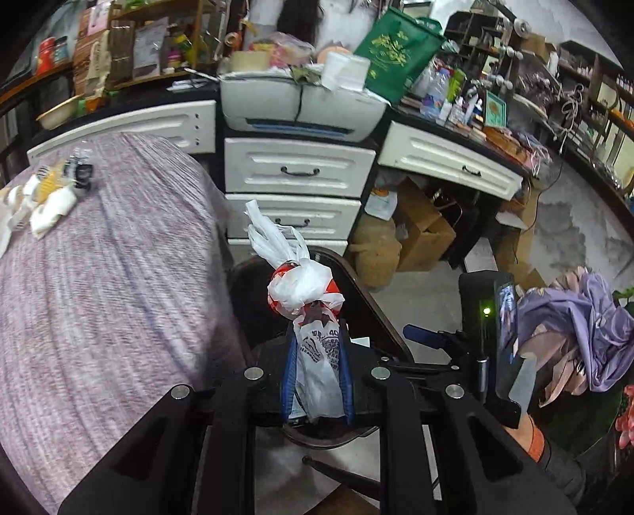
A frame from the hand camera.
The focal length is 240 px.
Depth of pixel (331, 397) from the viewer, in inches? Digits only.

3.7

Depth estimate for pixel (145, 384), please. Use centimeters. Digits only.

9.5

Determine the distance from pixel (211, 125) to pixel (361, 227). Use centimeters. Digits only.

68.7

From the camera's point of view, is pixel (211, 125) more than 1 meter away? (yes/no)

no

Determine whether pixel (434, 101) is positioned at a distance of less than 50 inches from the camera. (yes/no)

yes

